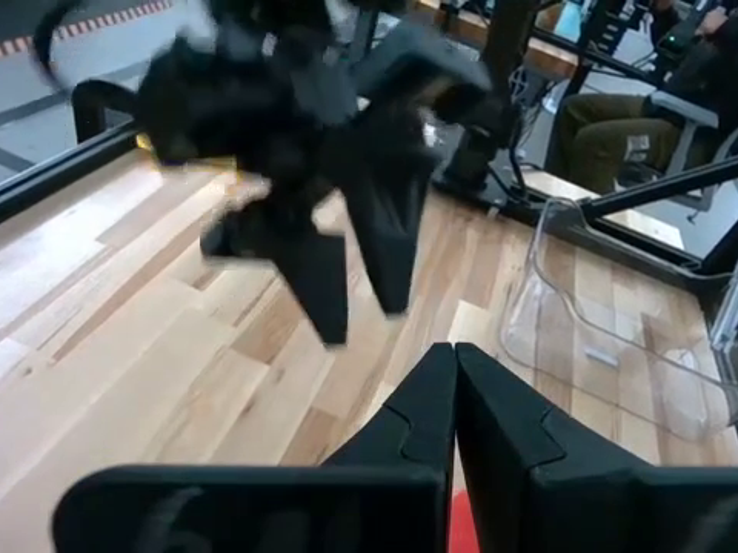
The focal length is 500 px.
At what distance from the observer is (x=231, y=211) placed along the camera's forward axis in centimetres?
28.4

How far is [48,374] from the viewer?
37.4cm

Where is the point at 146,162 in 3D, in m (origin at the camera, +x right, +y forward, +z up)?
(-0.249, 0.585, 0.129)

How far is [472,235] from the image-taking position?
0.638 meters

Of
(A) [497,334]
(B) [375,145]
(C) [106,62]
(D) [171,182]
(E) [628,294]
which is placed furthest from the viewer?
(C) [106,62]

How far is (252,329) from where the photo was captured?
1.456ft

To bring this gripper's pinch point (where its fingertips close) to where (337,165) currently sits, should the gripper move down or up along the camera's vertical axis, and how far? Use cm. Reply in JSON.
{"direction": "up", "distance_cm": 6.9}

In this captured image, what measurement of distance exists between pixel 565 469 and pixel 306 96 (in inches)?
8.48

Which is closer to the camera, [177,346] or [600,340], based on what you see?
[177,346]

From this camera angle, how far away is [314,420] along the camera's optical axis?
393mm

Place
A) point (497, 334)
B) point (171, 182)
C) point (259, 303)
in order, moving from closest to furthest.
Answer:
point (259, 303) < point (497, 334) < point (171, 182)

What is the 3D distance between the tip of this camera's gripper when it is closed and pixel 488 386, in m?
0.027

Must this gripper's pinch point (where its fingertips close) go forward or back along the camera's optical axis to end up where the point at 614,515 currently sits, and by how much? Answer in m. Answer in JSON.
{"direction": "back", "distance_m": 0.069}

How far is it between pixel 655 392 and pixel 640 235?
293 millimetres

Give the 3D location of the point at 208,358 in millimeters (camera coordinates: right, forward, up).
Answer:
(-128, 413, -66)

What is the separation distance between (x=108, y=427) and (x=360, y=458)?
0.354 meters

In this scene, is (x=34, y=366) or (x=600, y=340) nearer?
(x=34, y=366)

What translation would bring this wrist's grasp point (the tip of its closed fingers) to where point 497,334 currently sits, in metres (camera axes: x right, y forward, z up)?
(0.115, 0.405, -0.040)

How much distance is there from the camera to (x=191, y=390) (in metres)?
0.389

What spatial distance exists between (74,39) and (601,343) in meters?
3.077

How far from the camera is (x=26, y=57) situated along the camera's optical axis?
7.953 feet

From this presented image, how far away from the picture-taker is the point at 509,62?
1.753 ft

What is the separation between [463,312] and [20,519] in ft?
1.274

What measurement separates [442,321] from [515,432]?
44.6 cm

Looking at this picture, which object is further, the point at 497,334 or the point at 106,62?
the point at 106,62

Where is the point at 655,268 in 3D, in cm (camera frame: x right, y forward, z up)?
(40.0, 66.1, 1.2)

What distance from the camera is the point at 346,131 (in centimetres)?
22.0
